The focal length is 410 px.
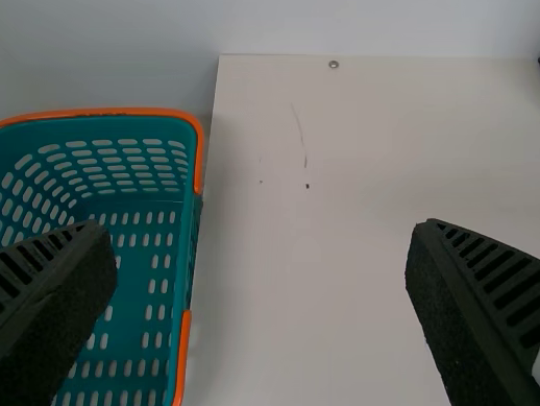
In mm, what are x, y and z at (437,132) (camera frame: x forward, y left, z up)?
(526, -222, 94)

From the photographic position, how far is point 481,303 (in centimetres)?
7.9

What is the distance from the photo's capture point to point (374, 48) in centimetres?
57.9

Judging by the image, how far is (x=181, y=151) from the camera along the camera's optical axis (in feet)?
1.766

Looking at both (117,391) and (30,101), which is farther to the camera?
(30,101)

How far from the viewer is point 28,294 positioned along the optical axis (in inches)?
3.29

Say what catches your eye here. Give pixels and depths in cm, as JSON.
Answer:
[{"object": "teal basket", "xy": [154, 248], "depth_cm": 60.6}]

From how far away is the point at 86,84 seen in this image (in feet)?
2.185

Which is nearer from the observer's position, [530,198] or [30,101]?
[530,198]

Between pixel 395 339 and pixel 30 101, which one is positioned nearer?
pixel 395 339

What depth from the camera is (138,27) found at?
565mm

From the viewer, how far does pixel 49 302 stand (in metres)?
0.084

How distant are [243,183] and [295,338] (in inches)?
7.56

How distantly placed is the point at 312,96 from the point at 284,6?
0.121 meters

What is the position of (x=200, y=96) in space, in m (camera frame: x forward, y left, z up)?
(0.682, 0.115, 0.178)

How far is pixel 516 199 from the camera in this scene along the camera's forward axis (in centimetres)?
47.9

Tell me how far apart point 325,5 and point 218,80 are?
6.96 inches

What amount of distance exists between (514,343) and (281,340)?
36.8cm
